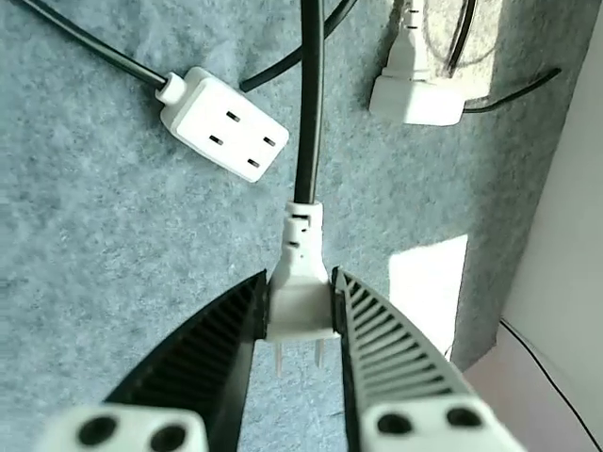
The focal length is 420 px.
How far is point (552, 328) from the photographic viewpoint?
495 mm

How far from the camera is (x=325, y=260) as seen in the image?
297 millimetres

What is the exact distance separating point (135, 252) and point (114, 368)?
79mm

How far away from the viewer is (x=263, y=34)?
0.185 meters

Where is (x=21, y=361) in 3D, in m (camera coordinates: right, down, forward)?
(-0.135, 0.065, 0.204)

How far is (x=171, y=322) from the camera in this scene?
245 millimetres

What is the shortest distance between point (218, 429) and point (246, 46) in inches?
6.11

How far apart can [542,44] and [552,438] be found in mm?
500

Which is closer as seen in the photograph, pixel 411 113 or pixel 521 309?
pixel 411 113

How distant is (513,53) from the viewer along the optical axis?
0.294m

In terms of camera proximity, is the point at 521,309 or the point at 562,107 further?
the point at 521,309

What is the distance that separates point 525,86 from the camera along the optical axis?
1.063ft

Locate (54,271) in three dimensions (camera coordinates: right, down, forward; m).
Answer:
(-0.110, 0.020, 0.189)

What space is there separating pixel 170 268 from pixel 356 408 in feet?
0.541

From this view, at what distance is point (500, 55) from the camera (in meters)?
0.287

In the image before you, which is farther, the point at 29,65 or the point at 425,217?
the point at 425,217

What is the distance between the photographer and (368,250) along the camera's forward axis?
0.322 metres
